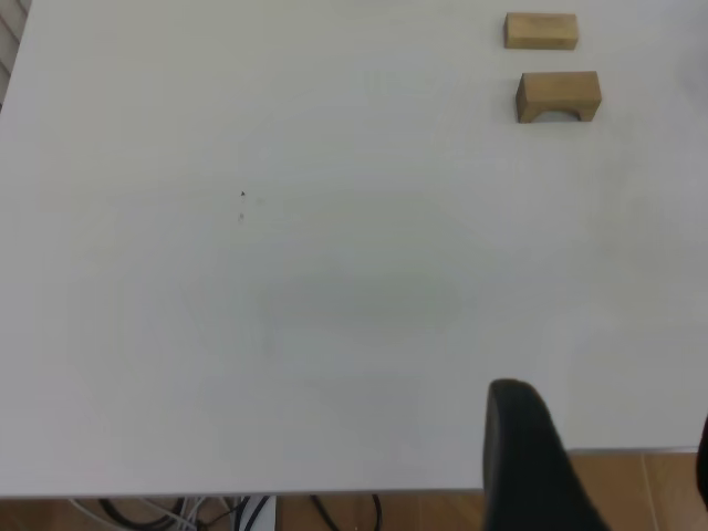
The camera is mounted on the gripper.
### Please tell me the depth of pixel 351,474 as seen from the camera.
454 mm

### the depth at pixel 106,90?
595 mm

### Compute the norm of the vector from pixel 106,90 to pixel 351,474.
390 mm

